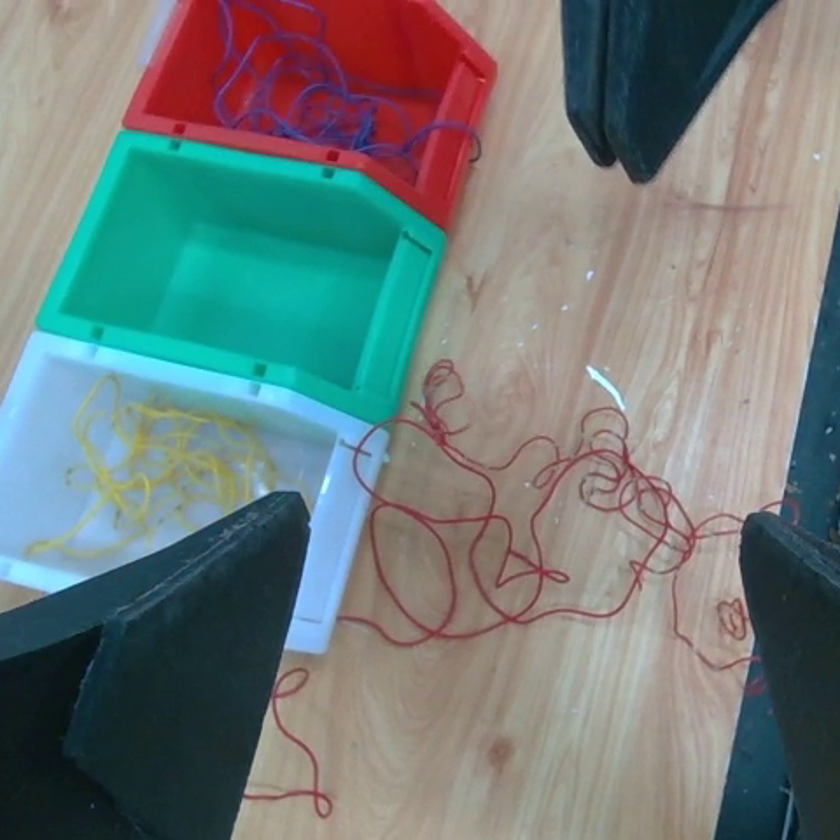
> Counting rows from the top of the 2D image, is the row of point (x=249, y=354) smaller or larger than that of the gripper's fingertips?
smaller
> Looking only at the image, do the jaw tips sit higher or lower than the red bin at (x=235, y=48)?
lower
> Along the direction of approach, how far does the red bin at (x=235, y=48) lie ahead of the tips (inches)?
15.5
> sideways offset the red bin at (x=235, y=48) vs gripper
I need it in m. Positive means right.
-0.186
